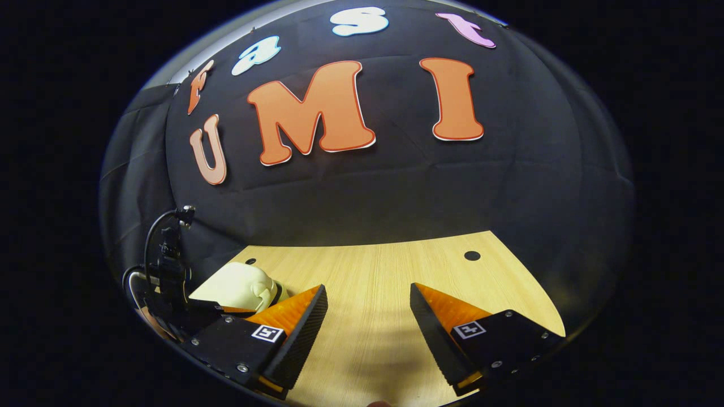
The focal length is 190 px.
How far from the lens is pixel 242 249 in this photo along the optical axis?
0.710m

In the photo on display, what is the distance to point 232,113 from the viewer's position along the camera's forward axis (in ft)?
1.360

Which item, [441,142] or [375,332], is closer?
[375,332]

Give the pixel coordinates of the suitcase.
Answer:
(240, 285)

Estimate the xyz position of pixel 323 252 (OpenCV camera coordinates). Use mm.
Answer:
(-150, 184, 642)

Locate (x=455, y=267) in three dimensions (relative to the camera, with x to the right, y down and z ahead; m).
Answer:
(0.275, 0.199, 0.469)

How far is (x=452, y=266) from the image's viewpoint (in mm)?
473

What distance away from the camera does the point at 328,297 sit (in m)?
0.425

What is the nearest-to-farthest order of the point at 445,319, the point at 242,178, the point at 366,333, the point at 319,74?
the point at 445,319
the point at 366,333
the point at 319,74
the point at 242,178

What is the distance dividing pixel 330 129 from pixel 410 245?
50.5 cm

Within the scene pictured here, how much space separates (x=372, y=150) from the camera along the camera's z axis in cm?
46.5

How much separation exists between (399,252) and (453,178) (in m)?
0.325

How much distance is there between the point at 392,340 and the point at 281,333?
1.082 ft

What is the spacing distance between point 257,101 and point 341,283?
0.686 meters

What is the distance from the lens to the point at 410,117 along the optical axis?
40.7cm

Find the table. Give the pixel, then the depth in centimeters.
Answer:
(367,272), 51.1 centimeters

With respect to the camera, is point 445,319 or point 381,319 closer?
point 445,319

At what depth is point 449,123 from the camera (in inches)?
15.68

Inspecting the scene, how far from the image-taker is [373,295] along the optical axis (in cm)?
41.7
